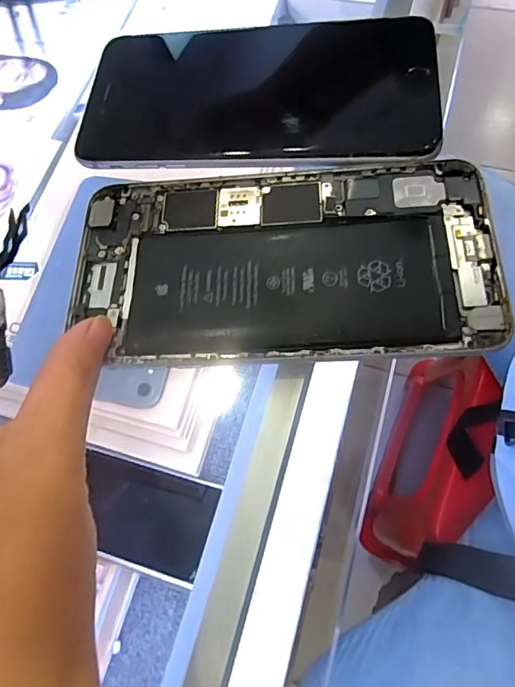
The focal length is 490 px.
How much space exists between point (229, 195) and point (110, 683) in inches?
15.71

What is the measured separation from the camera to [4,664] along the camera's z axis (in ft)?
0.36

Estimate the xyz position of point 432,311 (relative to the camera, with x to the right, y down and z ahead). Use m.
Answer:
(0.061, -0.013, 0.165)

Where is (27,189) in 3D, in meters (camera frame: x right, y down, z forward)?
(-0.232, -0.164, 0.492)

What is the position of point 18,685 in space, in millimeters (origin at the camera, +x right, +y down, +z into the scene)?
(-46, 65, 113)

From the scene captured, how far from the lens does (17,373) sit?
1.358 ft

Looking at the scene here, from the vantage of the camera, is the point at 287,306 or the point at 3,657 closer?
the point at 3,657

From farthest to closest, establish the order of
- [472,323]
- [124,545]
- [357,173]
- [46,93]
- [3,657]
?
1. [46,93]
2. [124,545]
3. [357,173]
4. [472,323]
5. [3,657]

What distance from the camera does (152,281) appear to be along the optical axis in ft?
0.61

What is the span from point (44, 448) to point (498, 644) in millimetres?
440

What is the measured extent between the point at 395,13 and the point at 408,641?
0.49m

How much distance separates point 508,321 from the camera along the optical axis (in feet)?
0.52

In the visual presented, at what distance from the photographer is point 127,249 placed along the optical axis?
19.5 cm

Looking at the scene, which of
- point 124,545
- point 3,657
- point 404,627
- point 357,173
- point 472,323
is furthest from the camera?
point 404,627

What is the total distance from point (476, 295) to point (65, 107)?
0.52 meters

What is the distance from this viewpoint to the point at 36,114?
52.3 centimetres

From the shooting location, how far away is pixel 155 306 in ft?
0.60

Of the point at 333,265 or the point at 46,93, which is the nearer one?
the point at 333,265

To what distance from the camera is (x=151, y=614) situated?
428 mm

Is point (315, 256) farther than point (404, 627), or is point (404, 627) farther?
point (404, 627)

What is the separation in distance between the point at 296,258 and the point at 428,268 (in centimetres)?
4.8

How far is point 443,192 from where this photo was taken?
6.91 inches

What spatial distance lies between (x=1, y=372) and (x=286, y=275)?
10.8cm
